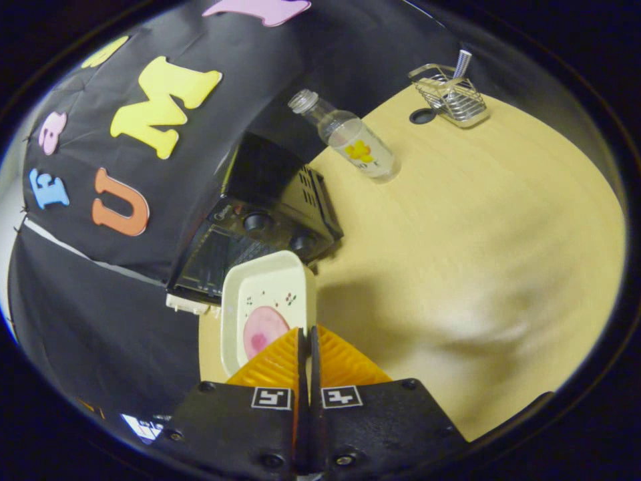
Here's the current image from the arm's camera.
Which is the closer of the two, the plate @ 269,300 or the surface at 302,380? The surface at 302,380
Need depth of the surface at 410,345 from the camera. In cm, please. Approx. 19.1 cm
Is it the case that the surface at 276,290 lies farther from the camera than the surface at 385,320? No
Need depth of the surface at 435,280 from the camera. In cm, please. Approx. 20.6 cm
